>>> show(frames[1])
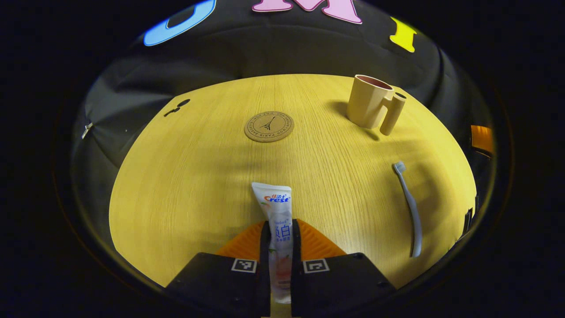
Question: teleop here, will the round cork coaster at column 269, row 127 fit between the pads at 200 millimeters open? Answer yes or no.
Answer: Yes

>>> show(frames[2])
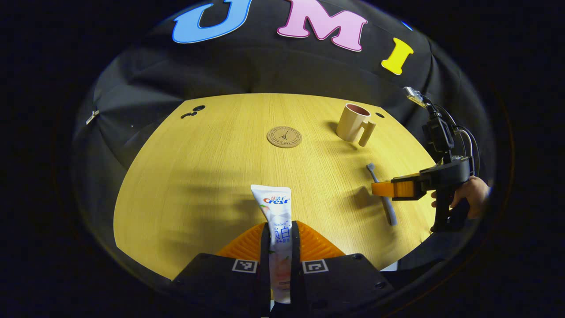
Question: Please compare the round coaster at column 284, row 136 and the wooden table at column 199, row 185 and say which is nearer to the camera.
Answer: The wooden table

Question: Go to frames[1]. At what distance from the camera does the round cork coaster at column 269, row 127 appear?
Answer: 248 millimeters

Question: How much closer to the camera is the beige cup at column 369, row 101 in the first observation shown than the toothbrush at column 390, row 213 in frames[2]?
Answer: 37 millimeters

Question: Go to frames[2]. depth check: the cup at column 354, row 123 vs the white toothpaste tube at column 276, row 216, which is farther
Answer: The cup

